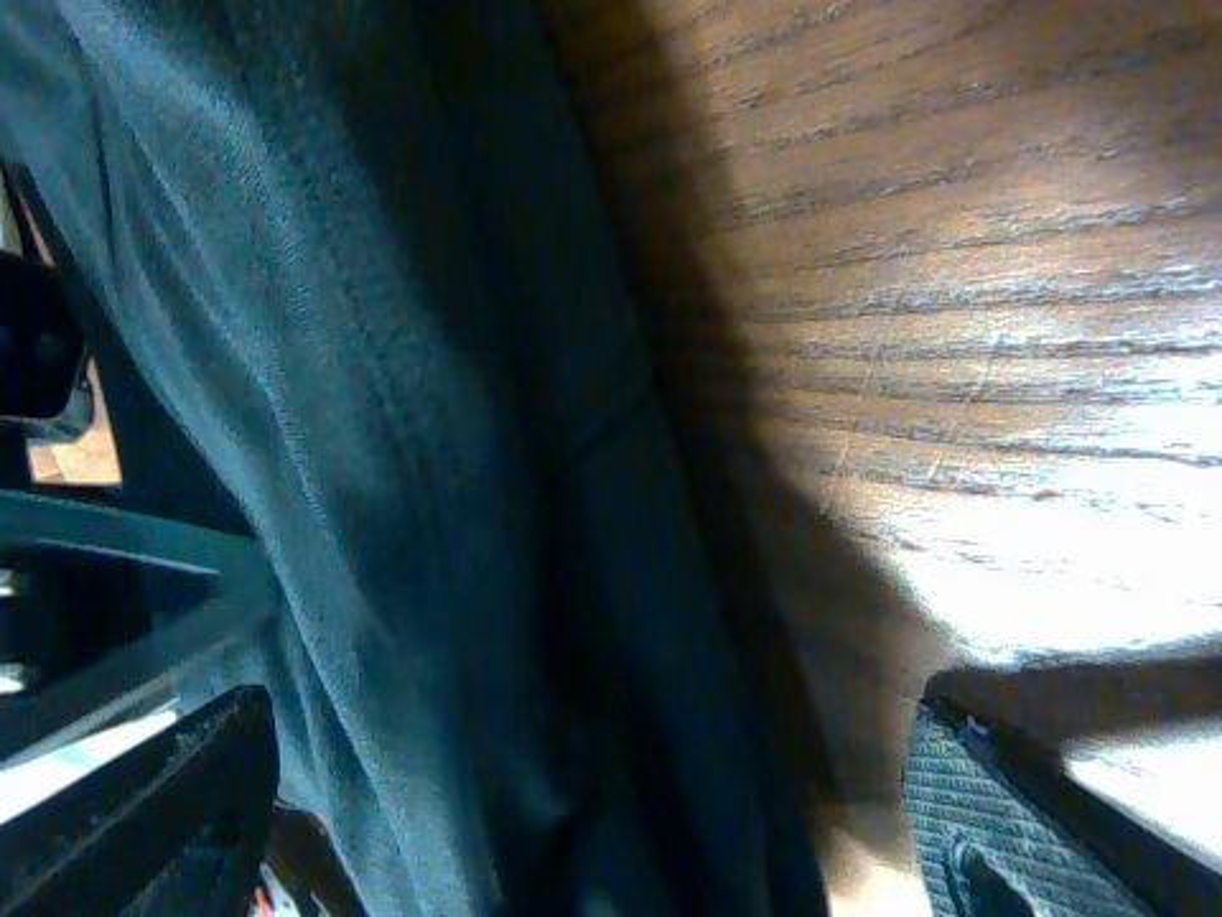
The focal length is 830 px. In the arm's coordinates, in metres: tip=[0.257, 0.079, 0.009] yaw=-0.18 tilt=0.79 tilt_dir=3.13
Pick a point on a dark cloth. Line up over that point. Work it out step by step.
Dark cloth: at (309, 166)
Where the gripper would land: (718, 662)
Error right in the image ≈ -0.047 m
Error up in the image ≈ 0.058 m
Image right, in the arm's axes = (cos(yaw), sin(yaw)) = (cos(-0.18), sin(-0.18)) = (0.984, -0.179)
Image up, in the arm's axes = (-sin(yaw), cos(yaw)) = (0.179, 0.984)
Move = error right · image right + error up · image up = -0.047 · (0.984, -0.179) + 0.058 · (0.179, 0.984) = (-0.036, 0.065) m
Goal = tip + move = (0.257, 0.079) + (-0.036, 0.065) = (0.221, 0.144) m
Length of the move = √((-0.036)² + 0.065²) = 0.074 m
Lined up to begin with (within 0.02 m)? 0.074 ≥ 0.02, so no
